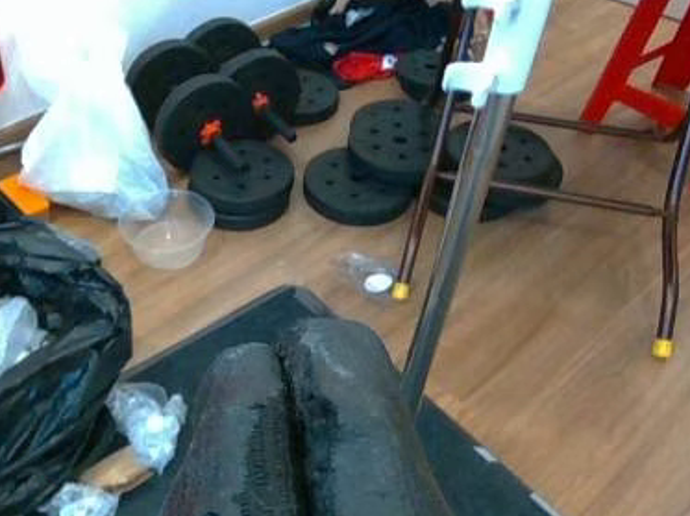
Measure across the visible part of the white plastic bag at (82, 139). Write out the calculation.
True size ≈ 31.4 cm
Edges: (56, 50), (105, 215)
Apparent size = √((105 - 56)² + (215 - 50)²) = 172 px
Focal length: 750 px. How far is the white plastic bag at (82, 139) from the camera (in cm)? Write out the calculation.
Depth = focal length · true size / apparent size = 750 · 31.4 / 172 = 136.9 cm
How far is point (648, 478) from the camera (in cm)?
104.7
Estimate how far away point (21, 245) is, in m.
1.016
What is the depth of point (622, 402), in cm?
113.7
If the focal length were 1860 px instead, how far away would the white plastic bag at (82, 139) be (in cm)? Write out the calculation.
Depth = focal length · true size / apparent size = 1860 · 31.4 / 172 = 339.6 cm
